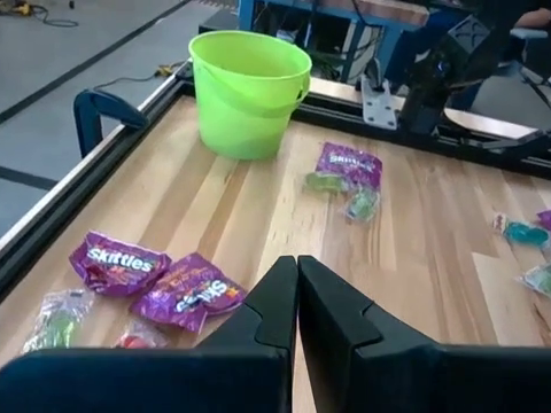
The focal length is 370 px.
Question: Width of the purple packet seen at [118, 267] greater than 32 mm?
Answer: yes

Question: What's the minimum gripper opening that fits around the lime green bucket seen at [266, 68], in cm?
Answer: 12.7 cm

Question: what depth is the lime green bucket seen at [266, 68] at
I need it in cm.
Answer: 50.5 cm

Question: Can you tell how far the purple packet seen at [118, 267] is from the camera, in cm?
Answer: 31.5 cm

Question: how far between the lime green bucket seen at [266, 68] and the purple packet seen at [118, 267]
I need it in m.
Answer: 0.333 m

